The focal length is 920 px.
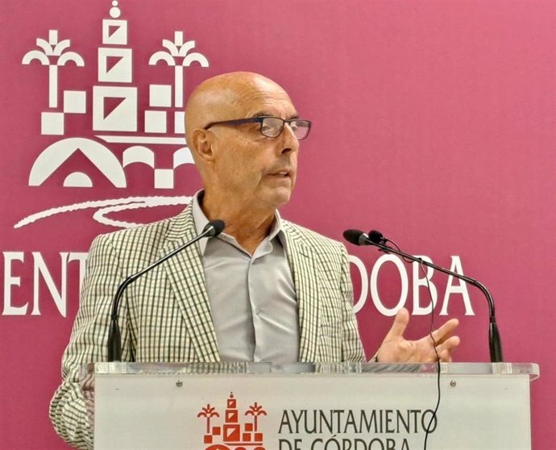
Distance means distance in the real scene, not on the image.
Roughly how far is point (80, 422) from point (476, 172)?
1.62 meters

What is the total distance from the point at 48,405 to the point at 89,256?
57 cm

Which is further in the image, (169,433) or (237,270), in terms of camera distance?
(237,270)

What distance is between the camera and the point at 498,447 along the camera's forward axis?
180 centimetres

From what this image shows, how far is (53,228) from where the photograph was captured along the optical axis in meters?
2.90

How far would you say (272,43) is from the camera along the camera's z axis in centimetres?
306

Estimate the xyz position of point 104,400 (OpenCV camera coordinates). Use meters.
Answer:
(-0.33, 0.33, 1.74)

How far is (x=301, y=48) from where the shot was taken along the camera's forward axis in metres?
3.07

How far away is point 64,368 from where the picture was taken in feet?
7.89

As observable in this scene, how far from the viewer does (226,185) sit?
2.63 m

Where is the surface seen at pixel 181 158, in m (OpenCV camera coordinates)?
(-0.31, -0.21, 2.97)

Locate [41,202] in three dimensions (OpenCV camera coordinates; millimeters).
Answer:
(-742, -72, 2893)

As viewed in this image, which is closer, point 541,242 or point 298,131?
point 298,131

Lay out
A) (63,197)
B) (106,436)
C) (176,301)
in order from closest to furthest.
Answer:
1. (106,436)
2. (176,301)
3. (63,197)

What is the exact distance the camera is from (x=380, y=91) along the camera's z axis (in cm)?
311

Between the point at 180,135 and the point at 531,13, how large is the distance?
130cm

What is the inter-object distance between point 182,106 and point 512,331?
133 centimetres

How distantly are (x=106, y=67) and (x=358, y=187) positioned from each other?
0.91 m

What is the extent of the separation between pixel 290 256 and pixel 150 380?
962 millimetres

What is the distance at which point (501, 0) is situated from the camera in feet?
10.5

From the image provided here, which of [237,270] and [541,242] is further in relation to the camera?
[541,242]

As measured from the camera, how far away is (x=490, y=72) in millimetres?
3160

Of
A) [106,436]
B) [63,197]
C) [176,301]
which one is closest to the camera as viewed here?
[106,436]
